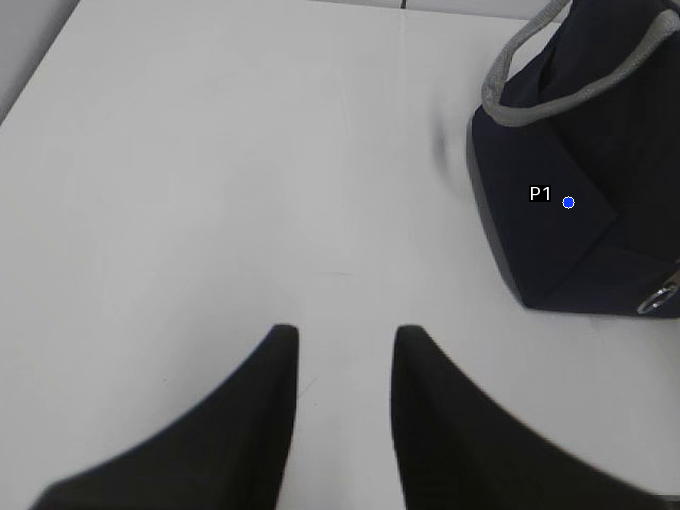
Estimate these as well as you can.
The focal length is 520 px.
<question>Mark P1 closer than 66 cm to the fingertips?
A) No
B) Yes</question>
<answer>B</answer>
